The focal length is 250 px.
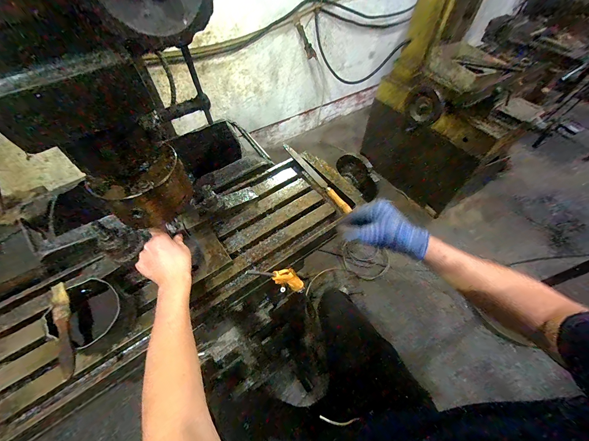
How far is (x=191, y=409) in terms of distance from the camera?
0.261 meters

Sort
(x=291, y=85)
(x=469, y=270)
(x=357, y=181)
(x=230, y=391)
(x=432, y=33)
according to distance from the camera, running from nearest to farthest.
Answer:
(x=469, y=270) → (x=230, y=391) → (x=357, y=181) → (x=432, y=33) → (x=291, y=85)

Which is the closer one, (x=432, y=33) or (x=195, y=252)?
(x=195, y=252)

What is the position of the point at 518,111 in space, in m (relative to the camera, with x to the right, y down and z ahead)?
(1.086, -0.527, 1.209)

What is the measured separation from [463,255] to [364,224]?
149mm

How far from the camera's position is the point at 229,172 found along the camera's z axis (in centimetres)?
61.6

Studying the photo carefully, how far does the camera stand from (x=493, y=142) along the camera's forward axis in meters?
1.136

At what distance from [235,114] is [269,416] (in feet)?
5.456

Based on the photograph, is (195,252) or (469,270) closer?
(469,270)

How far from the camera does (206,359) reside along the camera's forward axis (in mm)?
544

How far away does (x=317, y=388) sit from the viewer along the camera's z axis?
0.573 meters

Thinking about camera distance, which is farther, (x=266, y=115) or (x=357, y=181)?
(x=266, y=115)

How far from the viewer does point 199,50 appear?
1.311 m

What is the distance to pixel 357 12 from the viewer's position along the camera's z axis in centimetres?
175.1

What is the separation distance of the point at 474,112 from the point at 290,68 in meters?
1.147

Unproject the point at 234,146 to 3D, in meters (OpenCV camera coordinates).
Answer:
(-0.176, -0.214, 0.725)

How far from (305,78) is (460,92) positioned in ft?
3.629

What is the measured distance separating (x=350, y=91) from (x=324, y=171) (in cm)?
185.4

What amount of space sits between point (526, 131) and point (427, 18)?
74.7 centimetres

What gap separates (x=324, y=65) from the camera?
5.930 feet

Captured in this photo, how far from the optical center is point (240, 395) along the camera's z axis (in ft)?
1.711

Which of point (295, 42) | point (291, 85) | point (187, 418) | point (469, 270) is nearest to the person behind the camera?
point (187, 418)

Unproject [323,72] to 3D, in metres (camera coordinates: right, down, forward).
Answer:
(0.215, -1.114, 1.874)
